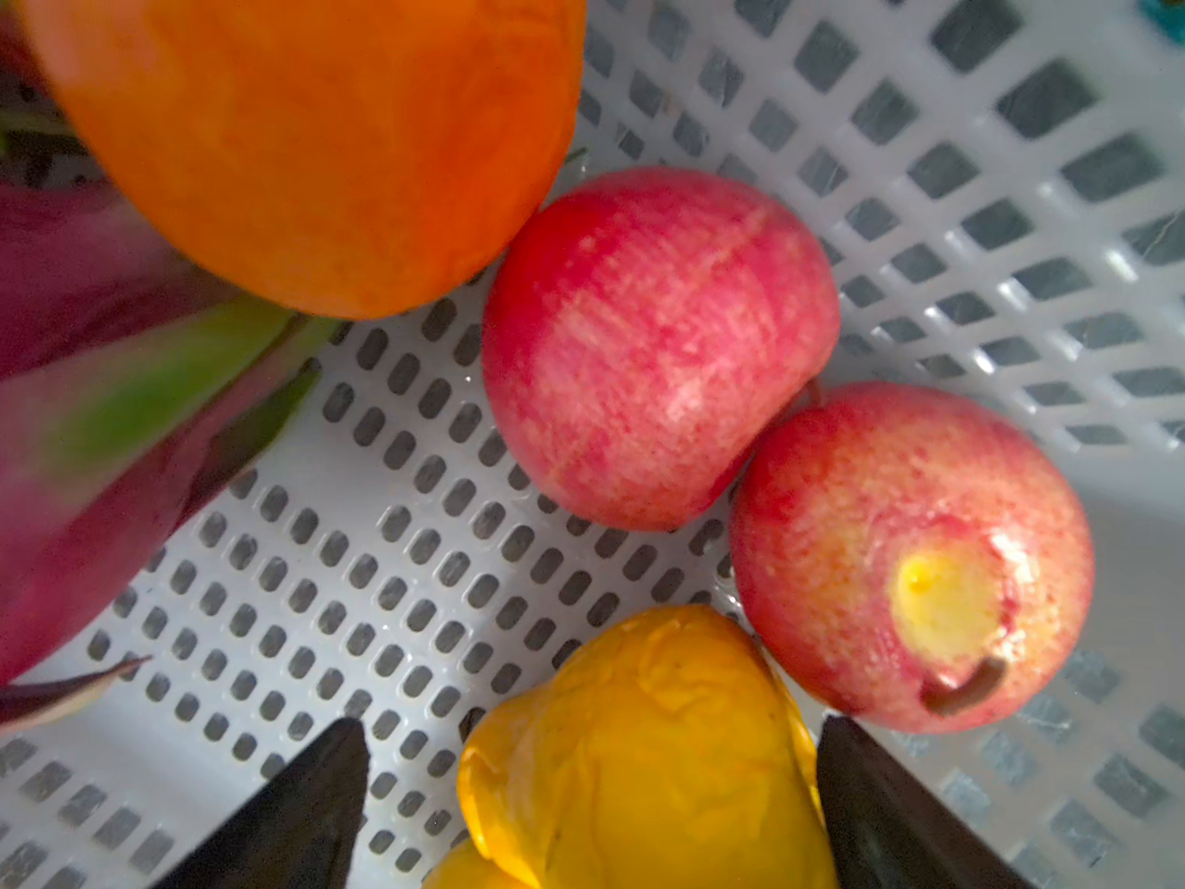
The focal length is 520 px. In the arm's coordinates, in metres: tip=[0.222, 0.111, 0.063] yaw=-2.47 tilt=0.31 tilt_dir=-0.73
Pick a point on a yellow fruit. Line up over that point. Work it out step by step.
Yellow fruit: at (639, 786)
Spot straight below the gripper: (585, 746)
Gap right in the picture ≈ 0.009 m
Gap up in the picture ≈ 0.006 m, ignoring height (the point only appears below the landing spot because of the viewpoint)
Picture right, in the arm's axes = (cos(yaw), sin(yaw)) = (cos(-2.47), sin(-2.47)) = (-0.783, -0.622)
Picture up, in the arm's axes = (-sin(yaw), cos(yaw)) = (0.622, -0.783)
Move = gap right · picture right + gap up · picture up = 0.009 · (-0.783, -0.622) + 0.006 · (0.622, -0.783) = (-0.003, -0.010) m
Target = tip + move = (0.222, 0.111) + (-0.003, -0.010) = (0.219, 0.101) m
Length of the move = √((-0.003)² + (-0.010)²) = 0.010 m
Lined up to begin with (within 0.02 m)? 0.010 < 0.02, so yes
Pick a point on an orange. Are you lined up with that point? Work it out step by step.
Orange: at (333, 143)
Spot straight below the gripper: (585, 746)
Gap right in the picture ≈ -0.024 m
Gap up in the picture ≈ 0.086 m
Picture right, in the arm's axes = (cos(yaw), sin(yaw)) = (cos(-2.47), sin(-2.47)) = (-0.783, -0.622)
Picture up, in the arm's axes = (-sin(yaw), cos(yaw)) = (0.622, -0.783)
Move = gap right · picture right + gap up · picture up = -0.024 · (-0.783, -0.622) + 0.086 · (0.622, -0.783) = (0.072, -0.052) m
Target = tip + move = (0.222, 0.111) + (0.072, -0.052) = (0.294, 0.059) m
Length of the move = √(0.072² + (-0.052)²) = 0.089 m
Lined up (within 0.02 m)? 0.089 ≥ 0.02, so no
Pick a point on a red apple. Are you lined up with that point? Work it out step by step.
Red apple: at (912, 534)
Spot straight below the gripper: (585, 746)
Gap right in the picture ≈ 0.050 m
Gap up in the picture ≈ 0.040 m
Picture right, in the arm's axes = (cos(yaw), sin(yaw)) = (cos(-2.47), sin(-2.47)) = (-0.783, -0.622)
Picture up, in the arm's axes = (-sin(yaw), cos(yaw)) = (0.622, -0.783)
Move = gap right · picture right + gap up · picture up = 0.050 · (-0.783, -0.622) + 0.040 · (0.622, -0.783) = (-0.014, -0.062) m
Target = tip + move = (0.222, 0.111) + (-0.014, -0.062) = (0.208, 0.049) m
Length of the move = √((-0.014)² + (-0.062)²) = 0.064 m
Lined up (within 0.02 m)? 0.064 ≥ 0.02, so no
